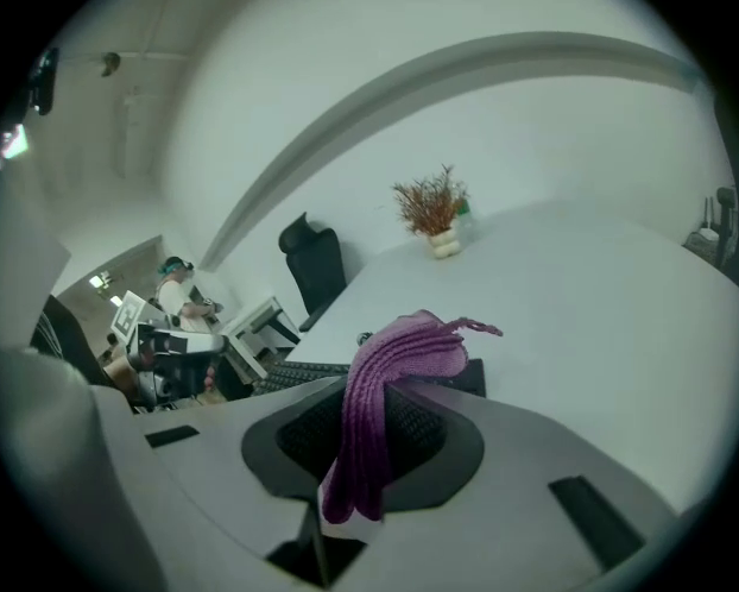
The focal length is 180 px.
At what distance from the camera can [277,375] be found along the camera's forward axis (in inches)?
14.13

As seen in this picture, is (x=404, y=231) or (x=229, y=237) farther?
(x=229, y=237)

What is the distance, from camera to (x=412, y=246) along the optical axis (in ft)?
2.75

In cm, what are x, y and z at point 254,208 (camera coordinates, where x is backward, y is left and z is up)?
(-114.6, 87.4, 66.3)

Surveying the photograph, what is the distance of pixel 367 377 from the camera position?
3.65 inches

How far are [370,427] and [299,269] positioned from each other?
120.8cm

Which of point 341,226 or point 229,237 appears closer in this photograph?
point 341,226

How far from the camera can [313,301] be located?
1209 mm

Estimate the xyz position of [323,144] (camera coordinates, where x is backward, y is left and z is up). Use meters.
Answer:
(-0.773, 0.244, 0.814)

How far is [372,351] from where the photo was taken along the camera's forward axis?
96 mm

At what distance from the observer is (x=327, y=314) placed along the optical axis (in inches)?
23.34

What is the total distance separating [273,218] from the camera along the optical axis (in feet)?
3.73

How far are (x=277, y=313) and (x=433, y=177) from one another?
1.20 meters

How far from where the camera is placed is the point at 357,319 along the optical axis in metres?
0.47

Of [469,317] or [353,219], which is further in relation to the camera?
[353,219]

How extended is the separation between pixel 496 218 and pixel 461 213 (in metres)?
0.15

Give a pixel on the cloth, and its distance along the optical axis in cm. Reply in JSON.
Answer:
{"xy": [364, 402], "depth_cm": 9.0}

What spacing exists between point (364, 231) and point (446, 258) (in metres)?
0.58
